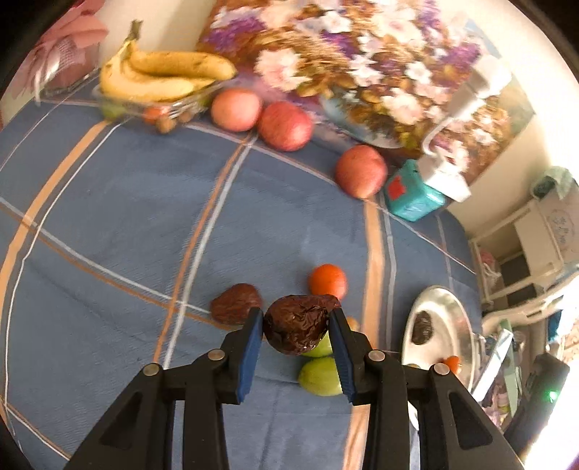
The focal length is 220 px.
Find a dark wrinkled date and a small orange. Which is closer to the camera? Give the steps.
Dark wrinkled date: at (296, 320), depth ≈ 10.4 cm
Small orange: at (326, 280), depth ≈ 20.5 cm
Depths: 10.4 < 20.5
Closer to the camera: dark wrinkled date
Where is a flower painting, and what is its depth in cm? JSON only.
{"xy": [375, 78], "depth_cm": 24.0}
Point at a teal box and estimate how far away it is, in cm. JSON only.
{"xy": [411, 198], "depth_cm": 31.6}
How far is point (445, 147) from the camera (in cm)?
30.3
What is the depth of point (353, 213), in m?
0.30
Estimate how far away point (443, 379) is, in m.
0.06
